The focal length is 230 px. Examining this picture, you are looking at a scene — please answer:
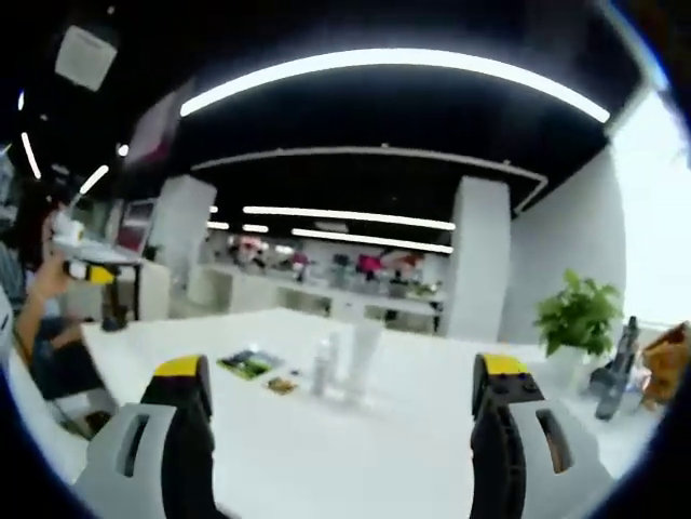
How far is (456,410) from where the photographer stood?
1.396 feet

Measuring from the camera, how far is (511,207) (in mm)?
2578

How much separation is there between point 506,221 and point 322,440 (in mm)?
3265

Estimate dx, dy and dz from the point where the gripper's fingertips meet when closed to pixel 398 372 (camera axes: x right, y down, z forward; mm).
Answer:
(161, 303, 517)

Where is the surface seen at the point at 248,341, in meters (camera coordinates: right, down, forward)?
(-0.280, 0.243, 0.604)

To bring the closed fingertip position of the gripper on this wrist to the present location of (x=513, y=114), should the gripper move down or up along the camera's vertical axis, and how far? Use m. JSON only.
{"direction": "up", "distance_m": 1.503}

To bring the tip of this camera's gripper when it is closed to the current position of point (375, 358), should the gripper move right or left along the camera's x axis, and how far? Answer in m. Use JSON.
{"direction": "right", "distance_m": 0.096}

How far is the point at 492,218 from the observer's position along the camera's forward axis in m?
2.56

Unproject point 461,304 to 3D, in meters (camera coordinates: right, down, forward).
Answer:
(1.437, 0.561, 2.509)

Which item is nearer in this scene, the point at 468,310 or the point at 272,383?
the point at 272,383

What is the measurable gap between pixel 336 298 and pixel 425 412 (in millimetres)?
2377

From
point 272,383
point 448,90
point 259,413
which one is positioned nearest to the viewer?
point 259,413

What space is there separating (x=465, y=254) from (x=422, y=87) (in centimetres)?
199.3

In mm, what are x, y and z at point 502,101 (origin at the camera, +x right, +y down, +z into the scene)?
(1519, -1507, 1403)

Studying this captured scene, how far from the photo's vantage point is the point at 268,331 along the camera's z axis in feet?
2.42

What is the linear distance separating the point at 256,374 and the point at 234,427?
0.619 ft

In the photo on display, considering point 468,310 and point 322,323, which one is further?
point 468,310

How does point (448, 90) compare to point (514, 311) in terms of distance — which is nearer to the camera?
point (448, 90)

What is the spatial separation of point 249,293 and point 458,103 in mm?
3522

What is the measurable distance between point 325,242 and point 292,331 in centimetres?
437.8

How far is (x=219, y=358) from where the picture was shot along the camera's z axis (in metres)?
0.45

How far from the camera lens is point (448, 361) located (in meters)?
0.82

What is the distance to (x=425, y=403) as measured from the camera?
18.08 inches

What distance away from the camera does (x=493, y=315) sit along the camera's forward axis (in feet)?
7.97

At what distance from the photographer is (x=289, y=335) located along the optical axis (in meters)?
0.76

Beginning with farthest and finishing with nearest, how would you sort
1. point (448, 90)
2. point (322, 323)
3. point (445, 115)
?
point (445, 115), point (448, 90), point (322, 323)

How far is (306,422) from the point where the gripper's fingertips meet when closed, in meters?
0.31
